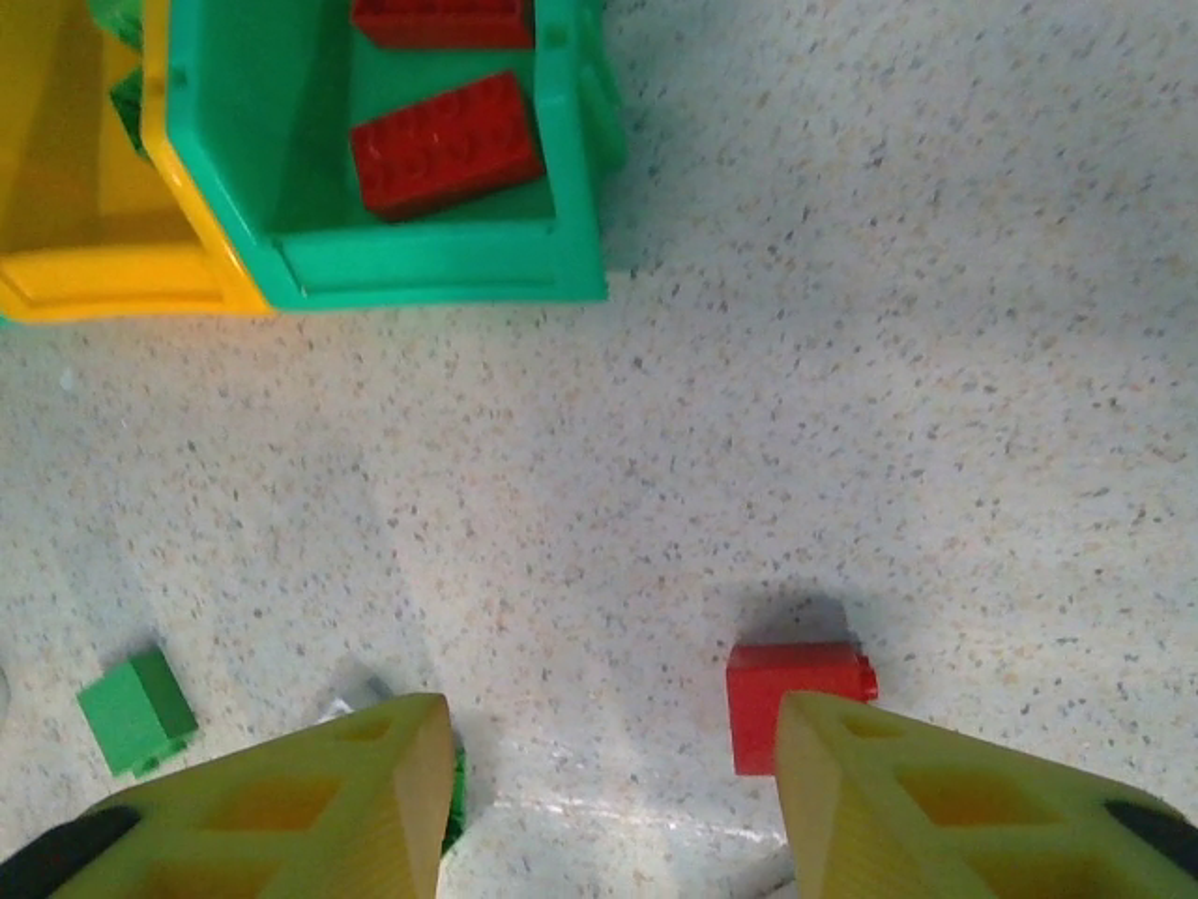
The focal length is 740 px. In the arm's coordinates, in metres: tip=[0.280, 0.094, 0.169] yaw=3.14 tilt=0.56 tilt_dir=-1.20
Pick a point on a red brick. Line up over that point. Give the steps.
Red brick: at (755, 705)
Spot straight below the gripper: (718, 583)
Offset right in the picture ≈ 0.013 m
Offset up in the picture ≈ -0.031 m
Picture right, in the arm's axes = (cos(yaw), sin(yaw)) = (cos(3.14), sin(3.14)) = (-1.000, 0.002)
Picture up, in the arm's axes = (-sin(yaw), cos(yaw)) = (-0.002, -1.000)
Move = offset right × picture right + offset up × picture up = 0.013 × (-1.000, 0.002) + (-0.031) × (-0.002, -1.000) = (-0.013, 0.031) m
Goal = tip + move = (0.280, 0.094) + (-0.013, 0.031) = (0.267, 0.125) m
Distance to move = √((-0.013)² + 0.031²) = 0.034 m
Lined up before moving (within 0.02 m)? 0.034 ≥ 0.02, so no
